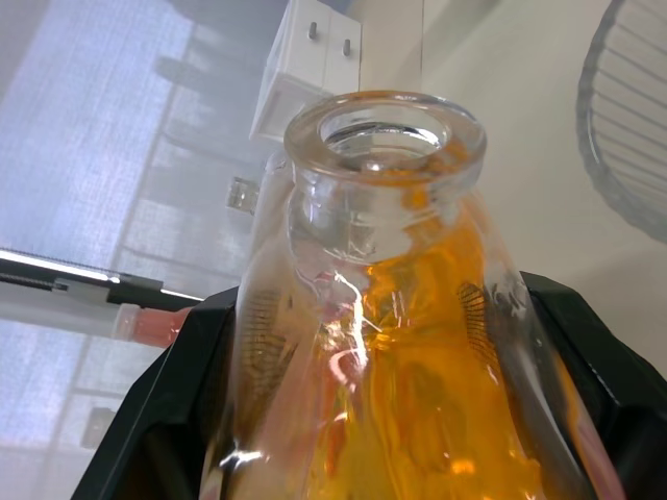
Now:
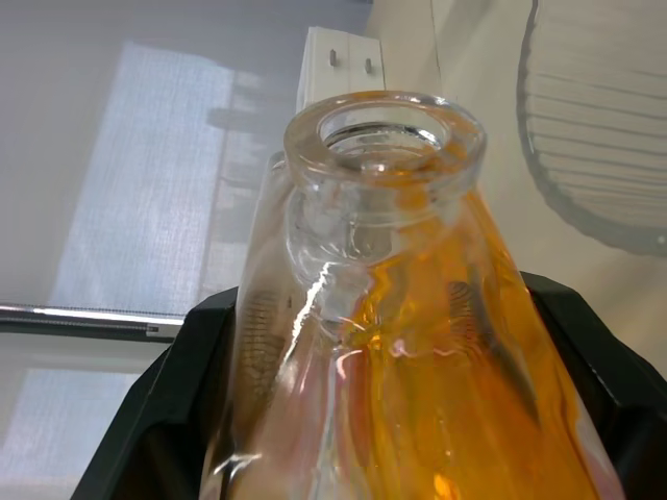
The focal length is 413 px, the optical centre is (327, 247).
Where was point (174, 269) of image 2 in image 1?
[99, 218]
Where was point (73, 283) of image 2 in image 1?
out of view
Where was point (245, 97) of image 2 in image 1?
[207, 52]
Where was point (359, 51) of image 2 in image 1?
[339, 30]
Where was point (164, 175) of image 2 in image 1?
[103, 115]
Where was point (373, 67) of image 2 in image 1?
[352, 49]
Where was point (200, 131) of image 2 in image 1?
[152, 77]
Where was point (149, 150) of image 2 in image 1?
[90, 84]
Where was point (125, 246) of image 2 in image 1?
[45, 183]
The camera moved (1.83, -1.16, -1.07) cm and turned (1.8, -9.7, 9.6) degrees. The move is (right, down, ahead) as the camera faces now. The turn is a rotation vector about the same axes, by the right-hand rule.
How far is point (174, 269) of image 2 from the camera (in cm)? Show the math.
In image 1: (99, 218)
Lens distortion: small
With the camera's turn undone = (99, 218) rotated by (-1.8, 9.7, -9.6) degrees = (183, 263)
Disparity in x = 183 - 174 = 9 px, too small to triangulate
Estimated depth ≈ 78.6 cm
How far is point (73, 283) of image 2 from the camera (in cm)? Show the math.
In image 1: out of view, so can't triangulate
Estimated depth ≈ 72.8 cm
